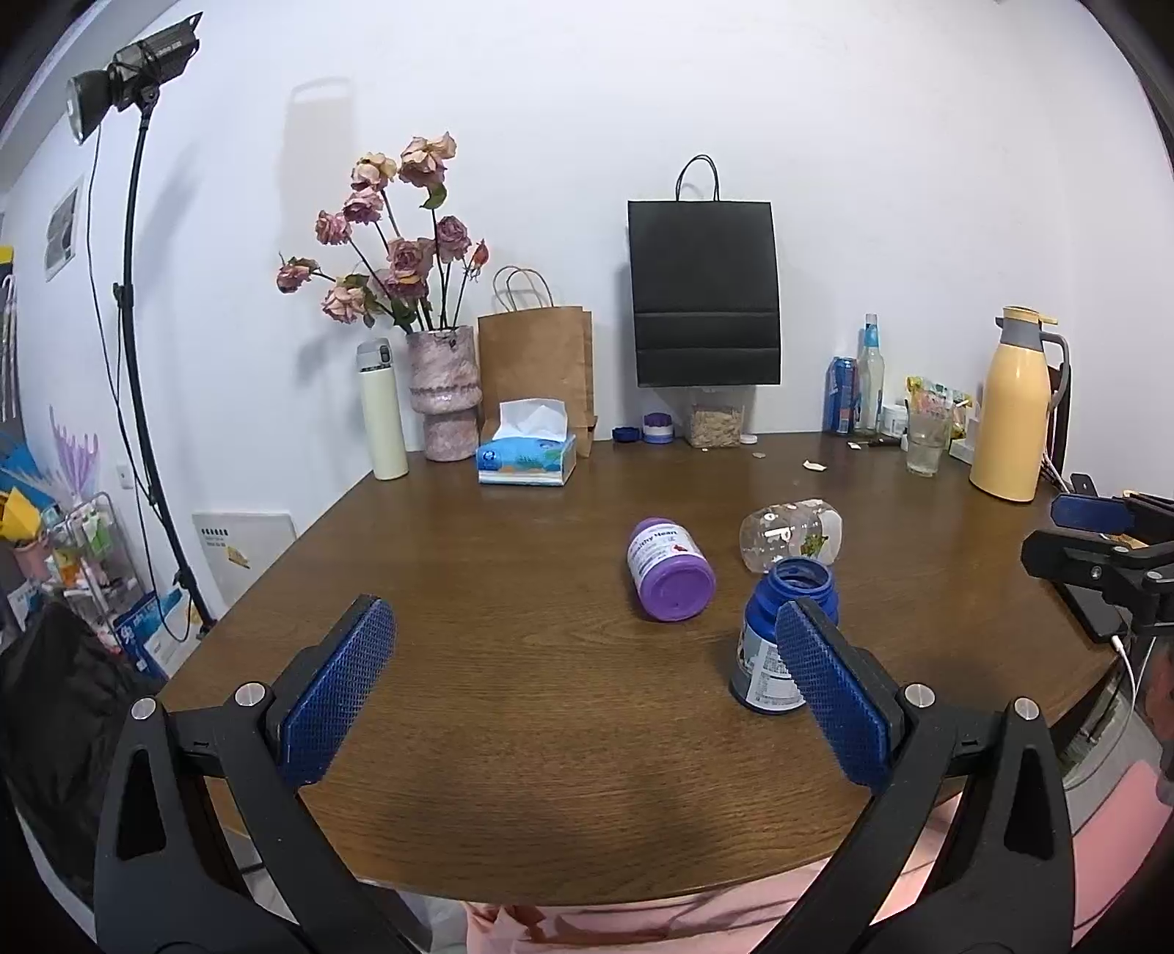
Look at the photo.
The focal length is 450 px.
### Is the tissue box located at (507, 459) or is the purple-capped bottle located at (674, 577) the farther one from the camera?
the tissue box

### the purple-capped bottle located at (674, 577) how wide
6.1 centimetres

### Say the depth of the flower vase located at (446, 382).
75.2 centimetres

